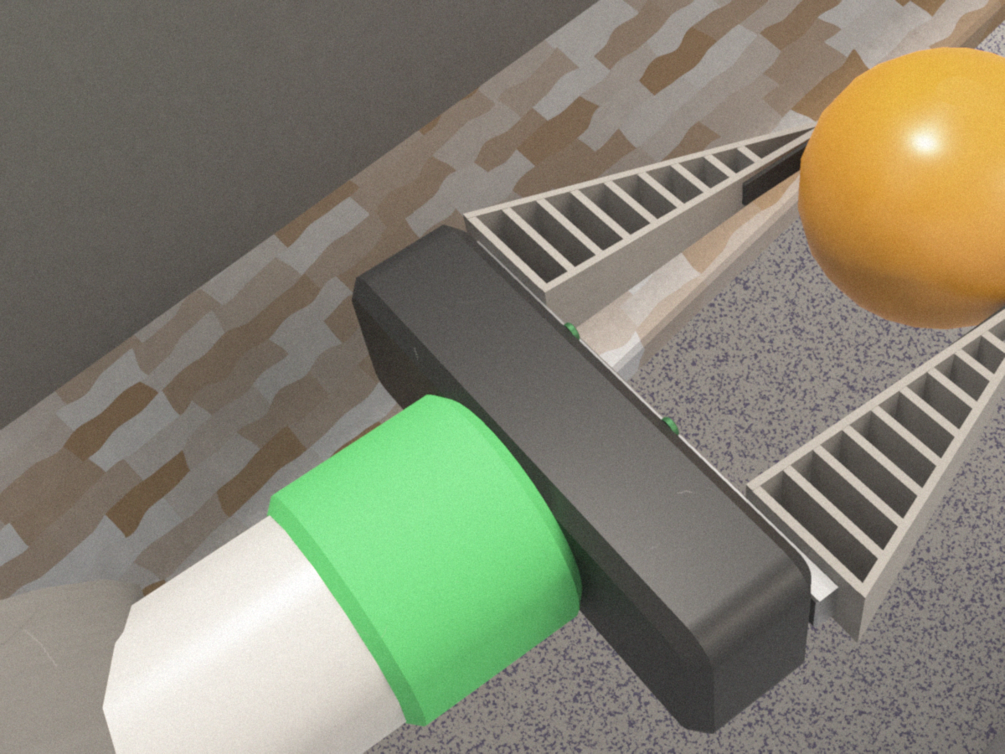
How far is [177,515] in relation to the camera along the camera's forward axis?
16.63 inches

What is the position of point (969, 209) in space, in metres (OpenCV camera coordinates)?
(0.102, -0.037, 0.305)

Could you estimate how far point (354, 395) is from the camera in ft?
1.426

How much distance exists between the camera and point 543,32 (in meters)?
0.469

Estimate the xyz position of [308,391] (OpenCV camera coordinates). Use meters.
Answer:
(-0.060, 0.005, 0.435)

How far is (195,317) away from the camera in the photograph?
0.442 meters

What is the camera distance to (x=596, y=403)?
29.3 cm

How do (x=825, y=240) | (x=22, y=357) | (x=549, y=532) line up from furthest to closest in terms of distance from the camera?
1. (x=22, y=357)
2. (x=825, y=240)
3. (x=549, y=532)

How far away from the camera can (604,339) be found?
1.446 ft

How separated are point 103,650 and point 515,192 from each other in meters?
0.235

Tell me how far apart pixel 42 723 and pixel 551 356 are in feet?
0.411

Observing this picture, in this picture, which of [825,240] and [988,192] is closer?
[988,192]

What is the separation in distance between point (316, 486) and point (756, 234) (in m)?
0.219

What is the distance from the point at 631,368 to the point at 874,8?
0.152 metres

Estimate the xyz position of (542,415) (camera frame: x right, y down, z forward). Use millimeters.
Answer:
(8, 8, 293)

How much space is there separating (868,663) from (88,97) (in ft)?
2.902

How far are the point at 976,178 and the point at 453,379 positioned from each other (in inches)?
4.81

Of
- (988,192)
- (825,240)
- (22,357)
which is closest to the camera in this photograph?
(988,192)

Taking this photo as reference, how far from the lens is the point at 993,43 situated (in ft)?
4.079

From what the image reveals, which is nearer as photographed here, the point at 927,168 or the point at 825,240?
the point at 927,168

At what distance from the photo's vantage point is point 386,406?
0.433m

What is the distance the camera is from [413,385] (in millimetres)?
323
